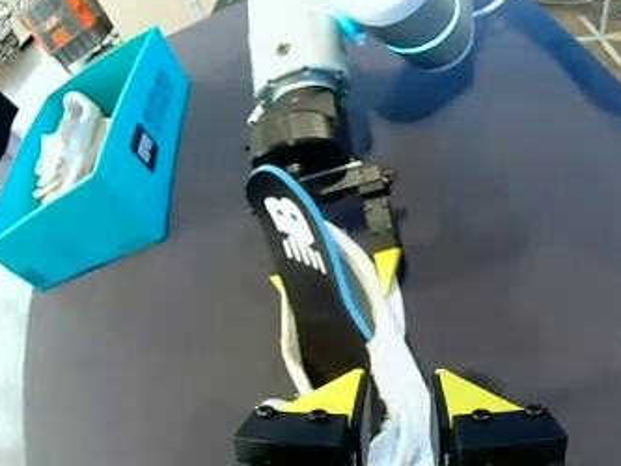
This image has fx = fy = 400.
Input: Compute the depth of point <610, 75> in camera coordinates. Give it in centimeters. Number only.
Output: 39.2
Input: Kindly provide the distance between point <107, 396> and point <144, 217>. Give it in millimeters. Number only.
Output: 224
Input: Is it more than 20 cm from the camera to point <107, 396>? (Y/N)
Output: Y
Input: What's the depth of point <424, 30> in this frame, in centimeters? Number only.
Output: 34.3
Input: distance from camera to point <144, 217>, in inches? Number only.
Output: 18.2
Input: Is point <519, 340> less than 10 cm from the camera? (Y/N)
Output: N
